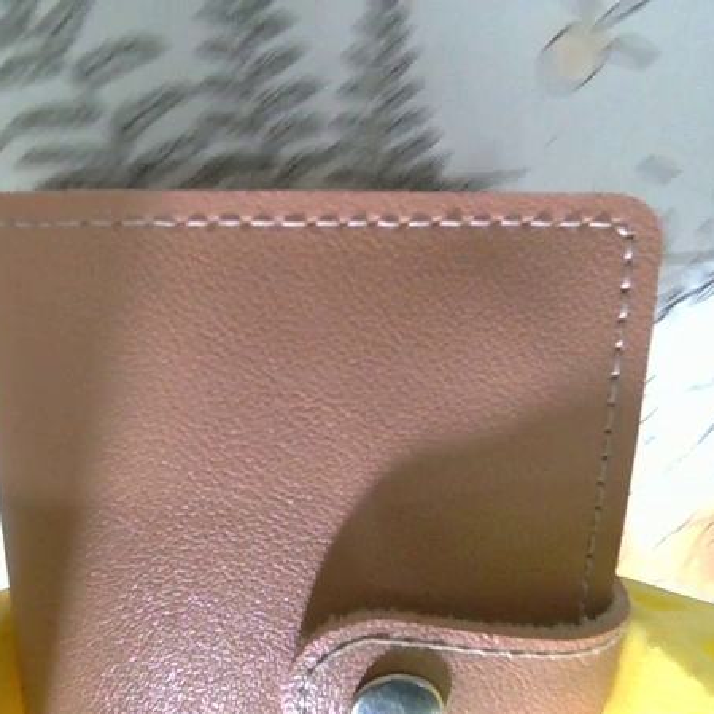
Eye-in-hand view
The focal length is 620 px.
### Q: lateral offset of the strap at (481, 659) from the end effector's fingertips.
Right 0.019 m.

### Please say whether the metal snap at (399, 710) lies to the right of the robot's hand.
Yep.

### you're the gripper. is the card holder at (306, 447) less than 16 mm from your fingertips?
Nope.

